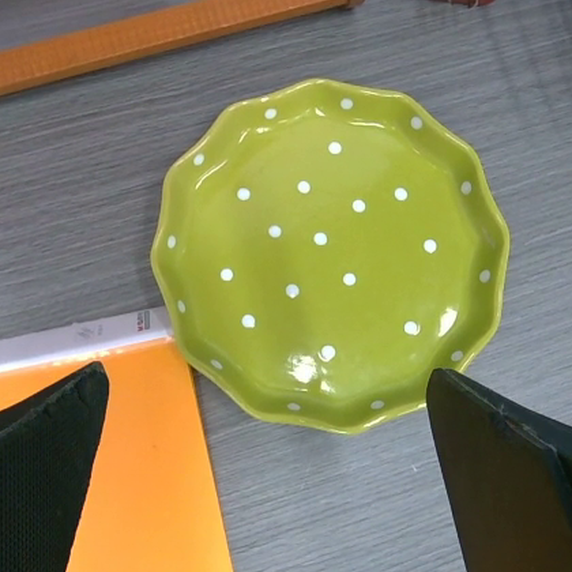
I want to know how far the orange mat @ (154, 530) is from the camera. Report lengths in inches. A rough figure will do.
The orange mat @ (154, 530) sits about 11 inches away.
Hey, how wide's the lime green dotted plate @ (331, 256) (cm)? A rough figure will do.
I'd say 19 centimetres.
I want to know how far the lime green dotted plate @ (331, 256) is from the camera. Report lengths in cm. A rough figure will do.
30 centimetres.
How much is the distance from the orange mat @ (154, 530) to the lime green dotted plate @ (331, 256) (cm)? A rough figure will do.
approx 18 centimetres
